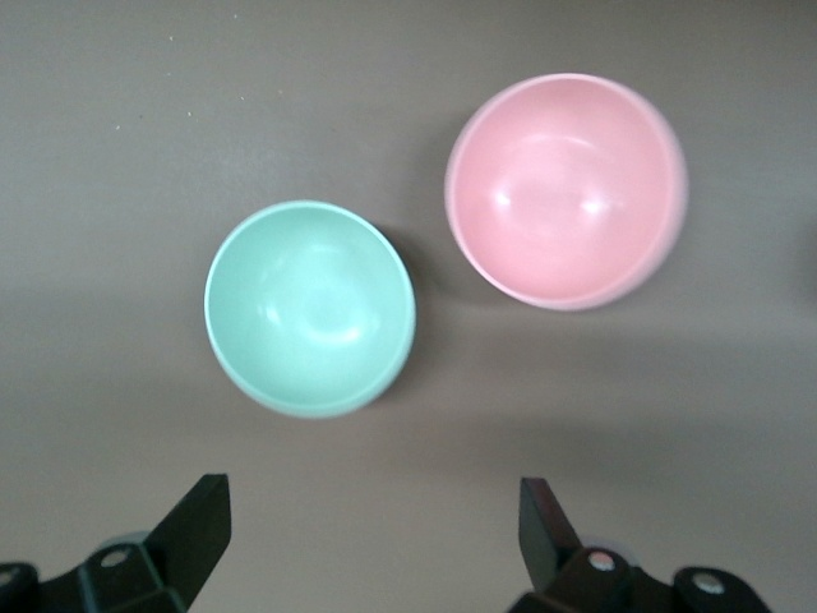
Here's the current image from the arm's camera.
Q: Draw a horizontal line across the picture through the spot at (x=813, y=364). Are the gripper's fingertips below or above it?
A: below
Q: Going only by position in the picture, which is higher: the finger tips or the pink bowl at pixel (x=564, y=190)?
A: the pink bowl at pixel (x=564, y=190)
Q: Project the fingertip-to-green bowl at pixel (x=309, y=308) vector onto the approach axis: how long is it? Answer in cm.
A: 20.2 cm
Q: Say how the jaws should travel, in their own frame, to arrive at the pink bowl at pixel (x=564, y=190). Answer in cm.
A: 11.5 cm to the right, 11.8 cm up, 18.1 cm forward
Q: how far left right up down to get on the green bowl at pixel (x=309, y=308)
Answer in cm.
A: 6.2 cm to the left, 3.7 cm up
